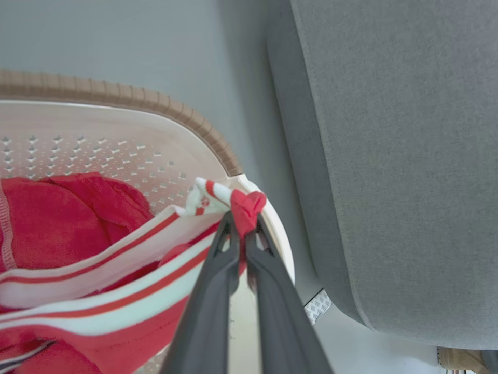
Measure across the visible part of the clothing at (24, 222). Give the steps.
Actual span ~ 6.9 cm
Opposite edges: (18, 177), (31, 268)
Span in pixels = sqrt((31 - 18)**2 + (268 - 177)**2) = 92 px
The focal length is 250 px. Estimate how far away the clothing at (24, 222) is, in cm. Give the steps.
Distance = focal length * actual span / span in pixels = 250 * 6.9 / 92 = 18.8 cm
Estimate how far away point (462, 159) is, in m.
0.243
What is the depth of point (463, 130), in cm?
23.9
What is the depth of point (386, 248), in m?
0.307
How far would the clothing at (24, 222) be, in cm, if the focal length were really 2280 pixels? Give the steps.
Distance = focal length * actual span / span in pixels = 2280 * 6.9 / 92 = 171.0 cm
